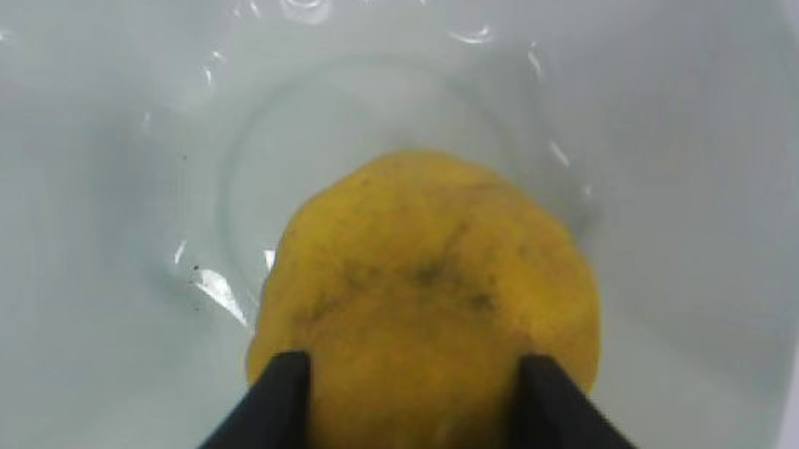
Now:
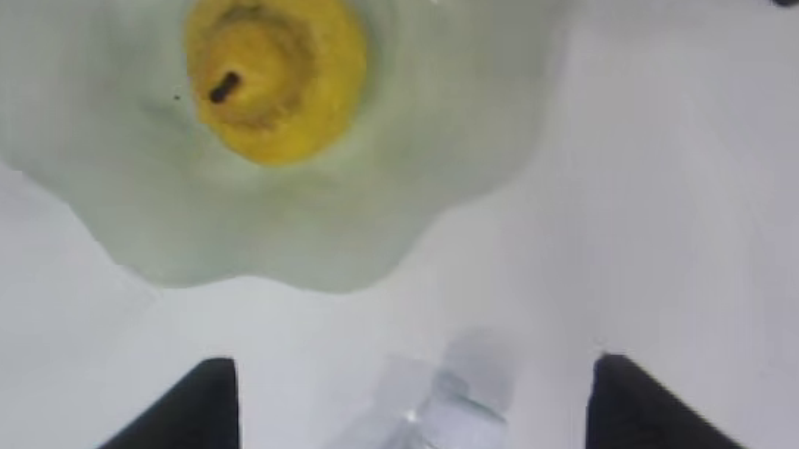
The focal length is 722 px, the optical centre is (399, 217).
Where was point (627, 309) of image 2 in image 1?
out of view
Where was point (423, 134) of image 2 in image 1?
hidden
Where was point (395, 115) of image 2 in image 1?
hidden
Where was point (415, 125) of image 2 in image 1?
hidden
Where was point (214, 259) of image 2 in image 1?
out of view
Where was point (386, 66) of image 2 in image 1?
hidden
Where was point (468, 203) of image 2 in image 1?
out of view
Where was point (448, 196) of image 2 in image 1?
out of view
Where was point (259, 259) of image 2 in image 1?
out of view
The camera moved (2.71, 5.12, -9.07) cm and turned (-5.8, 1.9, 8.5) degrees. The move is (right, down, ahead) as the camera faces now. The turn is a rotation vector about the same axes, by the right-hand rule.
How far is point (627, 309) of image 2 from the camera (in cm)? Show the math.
Same point in image 1: out of view, so can't triangulate
Depth by eye ≈ 30.7 cm
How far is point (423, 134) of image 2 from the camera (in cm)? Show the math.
Same point in image 1: hidden, so can't triangulate
Depth by eye ≈ 31.0 cm
